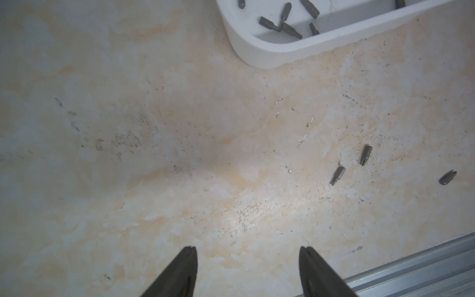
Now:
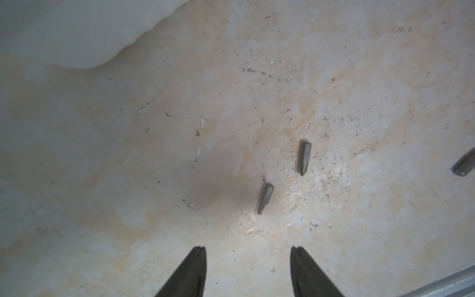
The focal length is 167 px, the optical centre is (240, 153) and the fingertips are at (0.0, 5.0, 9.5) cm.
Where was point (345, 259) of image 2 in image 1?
[375, 226]
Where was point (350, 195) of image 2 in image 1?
[384, 185]
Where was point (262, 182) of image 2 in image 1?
[337, 165]
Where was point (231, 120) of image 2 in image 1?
[329, 122]
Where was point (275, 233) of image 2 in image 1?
[338, 201]
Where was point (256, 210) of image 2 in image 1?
[331, 182]
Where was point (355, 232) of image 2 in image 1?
[383, 209]
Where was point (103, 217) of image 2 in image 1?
[227, 167]
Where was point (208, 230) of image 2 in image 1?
[296, 190]
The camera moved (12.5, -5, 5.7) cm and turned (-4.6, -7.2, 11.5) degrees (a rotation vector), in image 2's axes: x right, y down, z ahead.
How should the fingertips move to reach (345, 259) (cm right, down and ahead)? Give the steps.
In image 1: (375, 226)
Lens distortion: small
With the camera's turn undone = (375, 226) rotated by (4.6, 7.2, -11.5) degrees = (422, 186)
Disparity in x = 422 - 345 = 77 px
Pixels from centre = 422 - 240 = 182 px
Depth = (focal length · move right - pixels from centre · move ahead) / disparity = (167 · 12.5 - 182 · 5.7) / 77 = (2087.5 - 1037.4) / 77 = 1050.1 / 77 = 13.6 cm
Right of the camera ≈ 8.6 cm
Down from the camera ≈ 8.1 cm
From the fingertips = (right, down, depth) - fingertips = (8.6, 8.1, 13.6) - (0.0, 5.0, 9.5) = (8.6, 3.1, 4.1) cm
Would the fingertips close on that exact spot? no
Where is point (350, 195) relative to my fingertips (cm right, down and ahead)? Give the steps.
In image 1: (384, 185)
Lens distortion: small
With the camera's turn undone = (384, 185) rotated by (4.6, 7.2, -11.5) degrees = (427, 139)
Disparity in x = 427 - 350 = 77 px
Pixels from centre = 427 - 240 = 187 px
Depth = (focal length · move right - pixels from centre · move ahead) / disparity = (167 · 12.5 - 187 · 5.7) / 77 = (2087.5 - 1065.9) / 77 = 1021.6 / 77 = 13.3 cm
Right of the camera ≈ 8.8 cm
Down from the camera ≈ 3.1 cm
From the fingertips = (right, down, depth) - fingertips = (8.8, 3.1, 13.3) - (0.0, 5.0, 9.5) = (8.8, -1.9, 3.8) cm
Would the fingertips close on that exact spot? no
